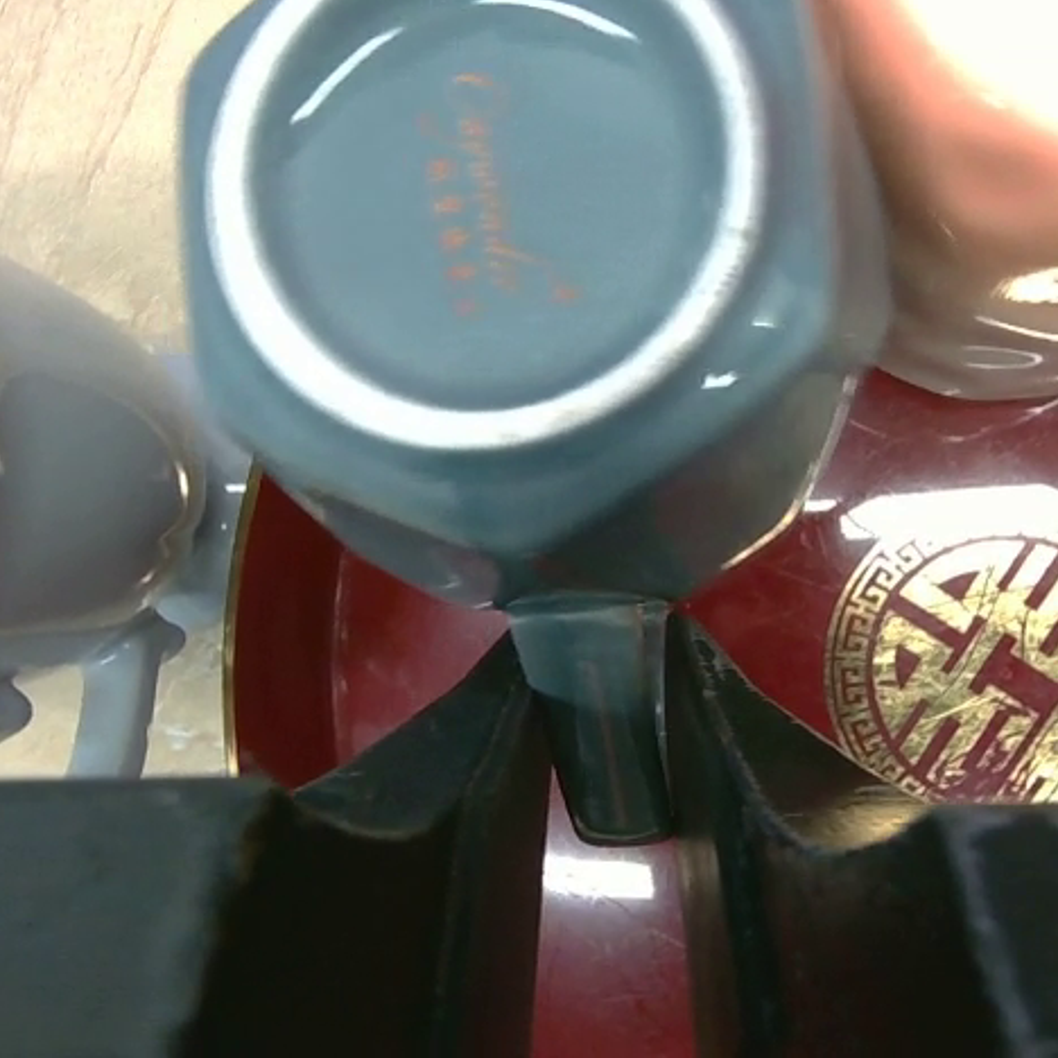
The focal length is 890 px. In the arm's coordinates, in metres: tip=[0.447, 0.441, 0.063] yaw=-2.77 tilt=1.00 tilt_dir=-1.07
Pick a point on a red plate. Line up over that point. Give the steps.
Red plate: pixel (783, 658)
Going straight down, the gripper lands at: (645, 635)
Gap right in the picture ≈ 0.028 m
Gap up in the picture ≈ -0.005 m
Picture right, in the arm's axes = (cos(yaw), sin(yaw)) = (cos(-2.77), sin(-2.77)) = (-0.932, -0.363)
Picture up, in the arm's axes = (-sin(yaw), cos(yaw)) = (0.363, -0.932)
Move = gap right × picture right + gap up × picture up = 0.028 × (-0.932, -0.363) + (-0.005) × (0.363, -0.932) = (-0.028, -0.006) m
Target = tip + move = (0.447, 0.441) + (-0.028, -0.006) = (0.419, 0.435) m
Length of the move = √((-0.028)² + (-0.006)²) = 0.029 m
Already lined up (within 0.02 m)? 0.029 ≥ 0.02, so no
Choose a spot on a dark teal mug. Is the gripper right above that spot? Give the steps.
Dark teal mug: pixel (512, 222)
Going straight down, the gripper lands at: (645, 635)
Gap right in the picture ≈ 0.007 m, ignoring height (the point only appears left of the landing spot because of the viewpoint)
Gap up in the picture ≈ 0.036 m
Picture right, in the arm's axes = (cos(yaw), sin(yaw)) = (cos(-2.77), sin(-2.77)) = (-0.932, -0.363)
Picture up, in the arm's axes = (-sin(yaw), cos(yaw)) = (0.363, -0.932)
Move = gap right × picture right + gap up × picture up = 0.007 × (-0.932, -0.363) + 0.036 × (0.363, -0.932) = (0.007, -0.036) m
Target = tip + move = (0.447, 0.441) + (0.007, -0.036) = (0.454, 0.405) m
Length of the move = √(0.007² + (-0.036)²) = 0.037 m
Lined up (within 0.02 m)? 0.037 ≥ 0.02, so no
